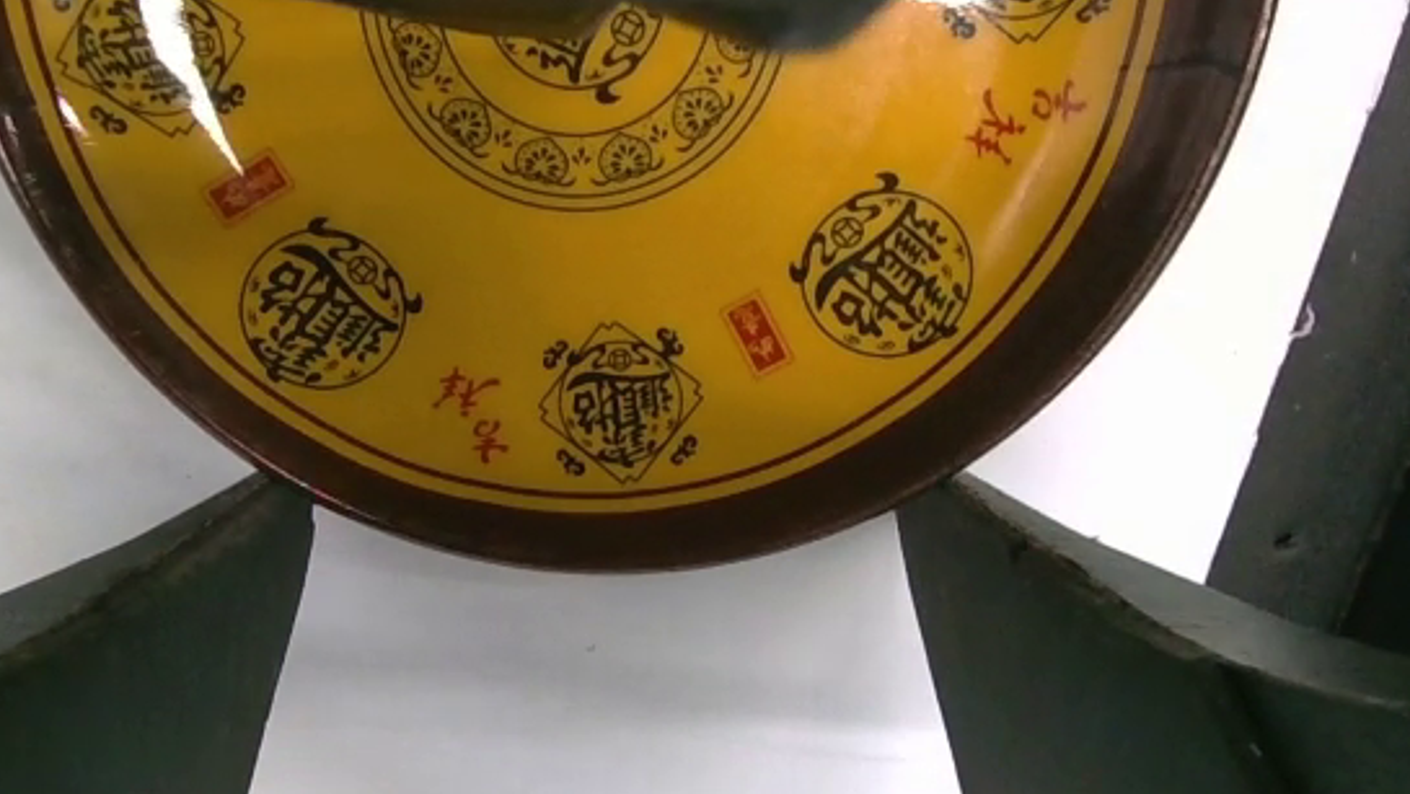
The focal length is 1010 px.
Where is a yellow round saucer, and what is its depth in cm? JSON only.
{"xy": [648, 290], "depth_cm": 13.6}
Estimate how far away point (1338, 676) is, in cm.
6.7
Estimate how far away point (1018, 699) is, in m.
0.104
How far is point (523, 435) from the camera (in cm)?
13.9
